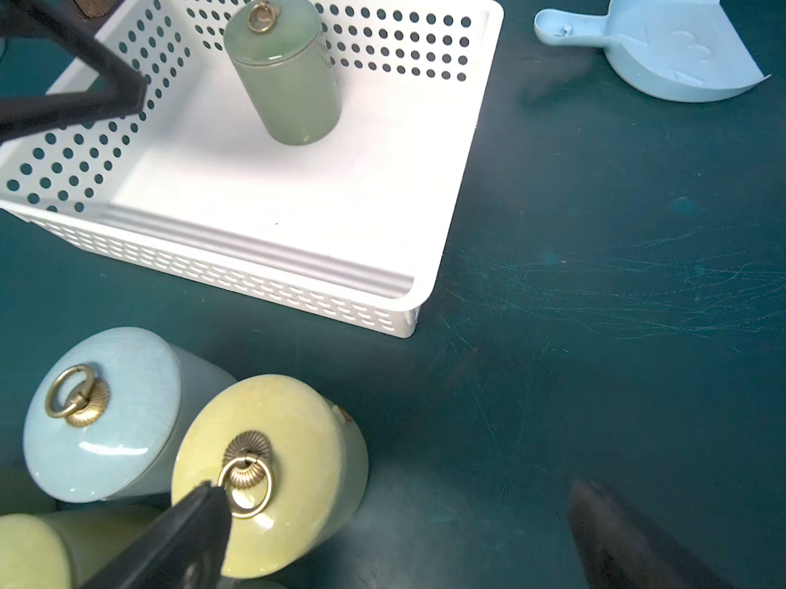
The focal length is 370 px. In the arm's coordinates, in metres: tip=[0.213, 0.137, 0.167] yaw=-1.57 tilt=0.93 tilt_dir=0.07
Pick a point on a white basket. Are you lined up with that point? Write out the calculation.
White basket: pixel (313, 227)
Going straight down, the gripper lands at: (416, 505)
Offset right in the image: about -0.087 m
Offset up in the image: about 0.204 m
Image right, in the arm's axes = (cos(yaw), sin(yaw)) = (cos(-1.57), sin(-1.57)) = (0.001, -1.000)
Image up, in the arm's axes = (-sin(yaw), cos(yaw)) = (1.000, 0.001)
Move = offset right * image right + offset up * image up = -0.087 * (0.001, -1.000) + 0.204 * (1.000, 0.001) = (0.204, 0.087) m
Goal = tip + move = (0.213, 0.137) + (0.204, 0.087) = (0.417, 0.224) m
Distance to move = sqrt(0.204^2 + 0.087^2) = 0.222 m
Lined up (within 0.02 m)? 0.222 >= 0.02, so no
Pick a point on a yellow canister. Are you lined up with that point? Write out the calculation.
Yellow canister: pixel (273, 442)
Going straight down, the gripper lands at: (416, 505)
Offset right in the image: about -0.062 m
Offset up in the image: about 0.024 m
Image right, in the arm's axes = (cos(yaw), sin(yaw)) = (cos(-1.57), sin(-1.57)) = (0.001, -1.000)
Image up, in the arm's axes = (-sin(yaw), cos(yaw)) = (1.000, 0.001)
Move = offset right * image right + offset up * image up = -0.062 * (0.001, -1.000) + 0.024 * (1.000, 0.001) = (0.024, 0.062) m
Goal = tip + move = (0.213, 0.137) + (0.024, 0.062) = (0.237, 0.199) m
Distance to move = sqrt(0.024^2 + 0.062^2) = 0.066 m
Lined up (within 0.02 m)? 0.066 >= 0.02, so no
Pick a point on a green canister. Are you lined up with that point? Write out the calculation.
Green canister: pixel (273, 41)
Going straight down, the gripper lands at: (416, 505)
Offset right in the image: about -0.103 m
Offset up in the image: about 0.302 m
Image right, in the arm's axes = (cos(yaw), sin(yaw)) = (cos(-1.57), sin(-1.57)) = (0.001, -1.000)
Image up, in the arm's axes = (-sin(yaw), cos(yaw)) = (1.000, 0.001)
Move = offset right * image right + offset up * image up = -0.103 * (0.001, -1.000) + 0.302 * (1.000, 0.001) = (0.302, 0.103) m
Goal = tip + move = (0.213, 0.137) + (0.302, 0.103) = (0.515, 0.240) m
Distance to move = sqrt(0.302^2 + 0.103^2) = 0.319 m
Lined up (within 0.02 m)? 0.319 >= 0.02, so no
